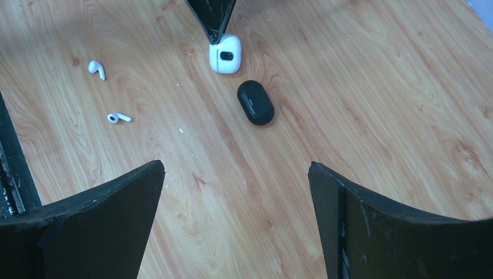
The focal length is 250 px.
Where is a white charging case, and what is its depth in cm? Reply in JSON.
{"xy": [225, 52], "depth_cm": 33.7}
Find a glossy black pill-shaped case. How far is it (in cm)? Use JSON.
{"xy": [254, 99], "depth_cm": 34.0}
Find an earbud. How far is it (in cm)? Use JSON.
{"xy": [95, 65], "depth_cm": 36.5}
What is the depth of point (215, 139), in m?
0.35
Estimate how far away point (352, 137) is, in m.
0.35
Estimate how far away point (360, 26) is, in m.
0.39
